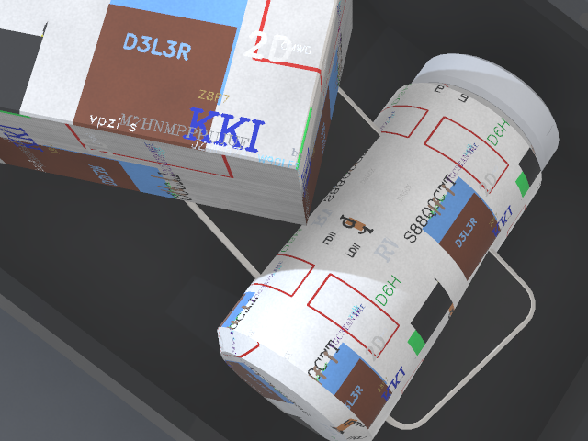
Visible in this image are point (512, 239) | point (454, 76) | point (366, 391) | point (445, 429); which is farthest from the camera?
point (512, 239)

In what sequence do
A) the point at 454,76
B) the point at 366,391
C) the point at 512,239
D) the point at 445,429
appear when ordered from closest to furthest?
the point at 366,391 < the point at 454,76 < the point at 445,429 < the point at 512,239

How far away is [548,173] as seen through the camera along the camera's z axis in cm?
40.5

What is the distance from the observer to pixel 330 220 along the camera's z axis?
1.061 feet

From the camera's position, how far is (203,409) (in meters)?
0.355

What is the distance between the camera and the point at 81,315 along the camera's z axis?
1.164 ft

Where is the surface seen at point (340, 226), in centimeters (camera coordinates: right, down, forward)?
(1.6, 0.2, 31.9)

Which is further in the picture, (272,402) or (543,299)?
(543,299)

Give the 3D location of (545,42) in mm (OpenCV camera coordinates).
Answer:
(95, -67, 351)

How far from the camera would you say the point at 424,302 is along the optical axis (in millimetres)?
315

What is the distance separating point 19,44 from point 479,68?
0.163 metres

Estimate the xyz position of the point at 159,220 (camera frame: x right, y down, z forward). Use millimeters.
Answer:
(-53, 0, 369)

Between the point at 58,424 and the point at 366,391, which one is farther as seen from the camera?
the point at 58,424

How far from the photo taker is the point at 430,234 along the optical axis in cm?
31.7

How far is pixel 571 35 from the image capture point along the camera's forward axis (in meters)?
0.339

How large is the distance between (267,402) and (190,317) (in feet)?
0.146

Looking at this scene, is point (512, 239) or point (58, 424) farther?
point (512, 239)

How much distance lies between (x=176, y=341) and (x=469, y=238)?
119 millimetres

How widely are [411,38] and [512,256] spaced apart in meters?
0.104

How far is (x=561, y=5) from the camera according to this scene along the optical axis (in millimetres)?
430

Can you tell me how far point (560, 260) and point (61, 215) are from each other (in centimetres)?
20.7

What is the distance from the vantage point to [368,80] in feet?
1.312

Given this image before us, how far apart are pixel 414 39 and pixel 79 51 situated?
0.175 metres
